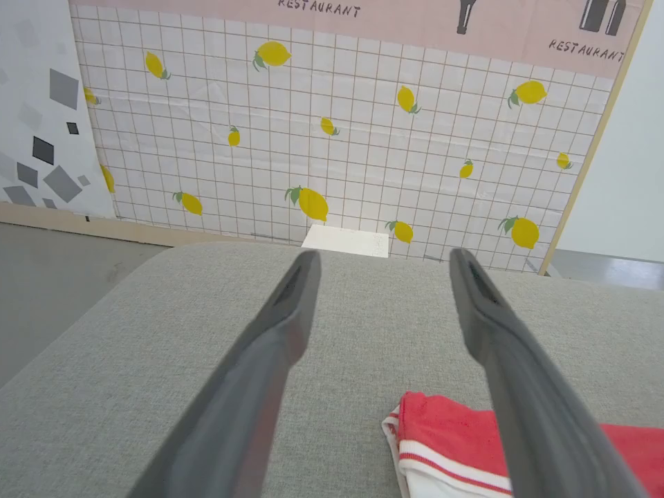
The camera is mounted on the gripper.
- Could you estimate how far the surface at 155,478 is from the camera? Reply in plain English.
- Looking through the camera, the surface at 155,478 is about 53mm away.
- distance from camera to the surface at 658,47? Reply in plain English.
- Seen from the camera, the surface at 658,47 lies at a depth of 732mm.
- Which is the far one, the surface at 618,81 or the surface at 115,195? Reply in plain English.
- Between the surface at 618,81 and the surface at 115,195, the object deeper in the scene is the surface at 115,195.
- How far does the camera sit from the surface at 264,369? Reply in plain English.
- From where the picture was taken, the surface at 264,369 is about 74mm away.
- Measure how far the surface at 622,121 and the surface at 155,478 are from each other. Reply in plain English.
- As the crow flies, the surface at 622,121 to the surface at 155,478 is 1221mm.
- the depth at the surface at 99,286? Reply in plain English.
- Looking through the camera, the surface at 99,286 is about 924mm away.
